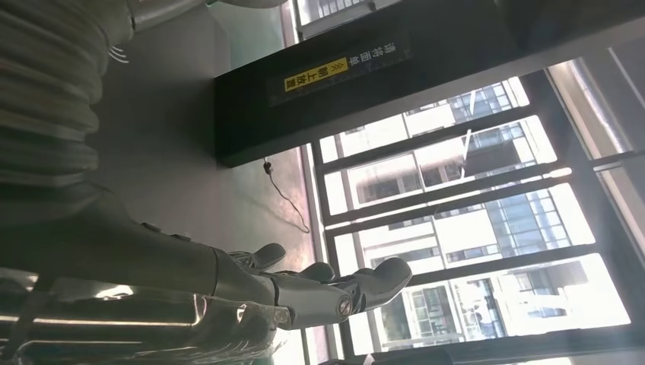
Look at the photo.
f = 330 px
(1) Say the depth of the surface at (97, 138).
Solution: 28.4 centimetres
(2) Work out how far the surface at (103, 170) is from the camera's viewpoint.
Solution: 28.3 centimetres
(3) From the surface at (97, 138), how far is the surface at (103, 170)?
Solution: 2.9 centimetres
